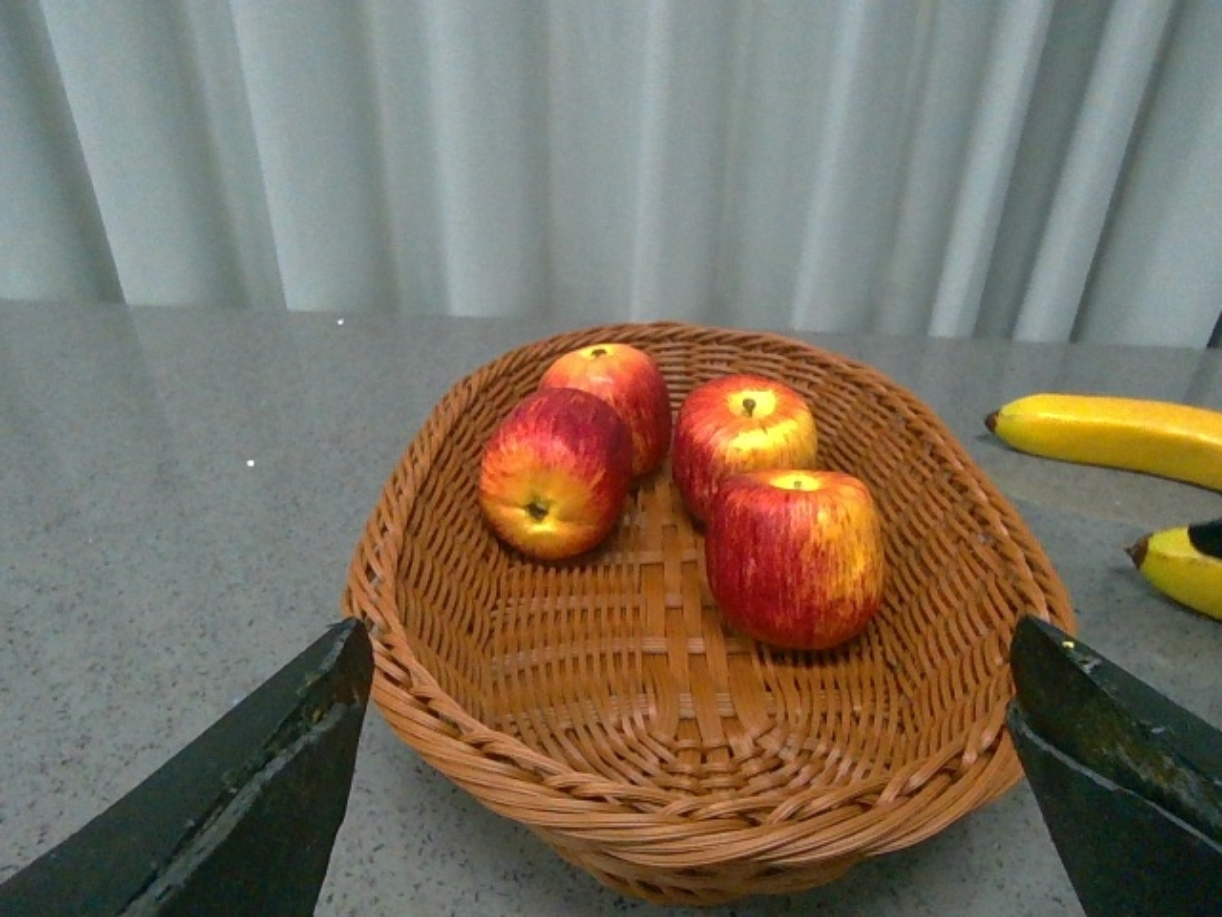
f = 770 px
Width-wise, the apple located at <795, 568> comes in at 0.06 m.
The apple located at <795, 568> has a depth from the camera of 0.26 m.
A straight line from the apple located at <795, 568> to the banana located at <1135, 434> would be 0.30 m long.
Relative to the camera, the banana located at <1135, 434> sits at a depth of 0.44 m.
